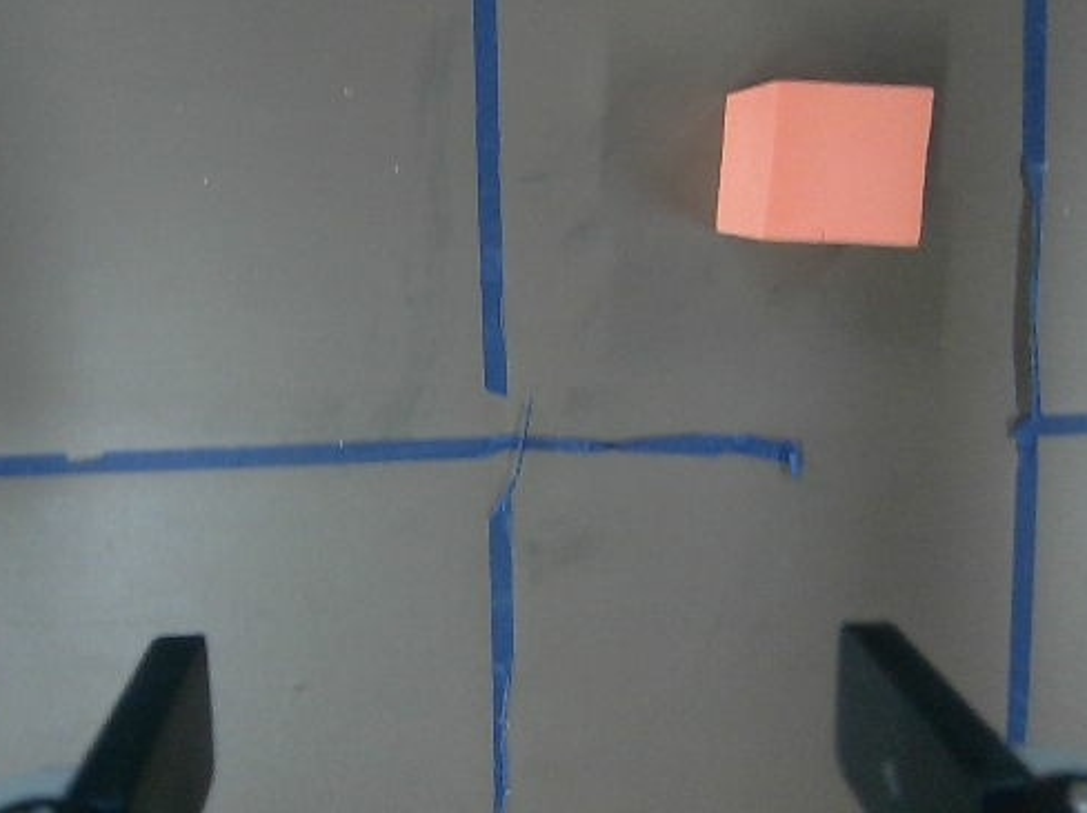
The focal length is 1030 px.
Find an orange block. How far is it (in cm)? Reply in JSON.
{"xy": [823, 158], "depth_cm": 38.5}
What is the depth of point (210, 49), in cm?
43.8
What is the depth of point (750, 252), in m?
0.451
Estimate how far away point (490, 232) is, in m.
0.448
